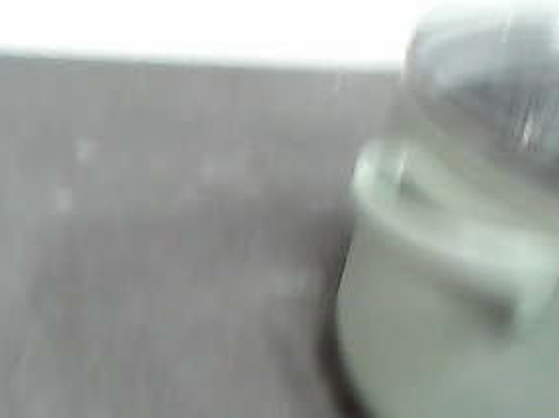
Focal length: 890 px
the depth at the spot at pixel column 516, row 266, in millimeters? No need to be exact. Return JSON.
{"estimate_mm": 256}
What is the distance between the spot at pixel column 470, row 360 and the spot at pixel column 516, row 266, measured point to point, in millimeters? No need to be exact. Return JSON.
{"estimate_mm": 44}
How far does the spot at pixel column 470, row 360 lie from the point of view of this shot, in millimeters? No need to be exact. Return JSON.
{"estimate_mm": 286}
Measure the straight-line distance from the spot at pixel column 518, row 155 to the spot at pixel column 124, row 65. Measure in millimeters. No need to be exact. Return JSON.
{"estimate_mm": 521}
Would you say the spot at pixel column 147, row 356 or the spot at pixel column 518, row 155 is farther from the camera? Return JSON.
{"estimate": "spot at pixel column 147, row 356"}
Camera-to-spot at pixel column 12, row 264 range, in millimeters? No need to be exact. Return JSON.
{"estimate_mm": 441}
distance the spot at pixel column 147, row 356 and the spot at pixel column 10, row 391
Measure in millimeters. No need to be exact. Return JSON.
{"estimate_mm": 64}
